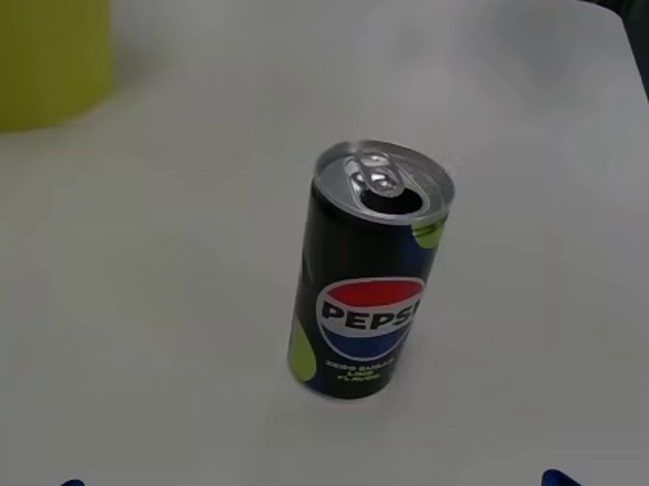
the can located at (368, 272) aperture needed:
4.9 cm.
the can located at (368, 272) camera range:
21.9 cm.
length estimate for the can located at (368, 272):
11.3 cm.
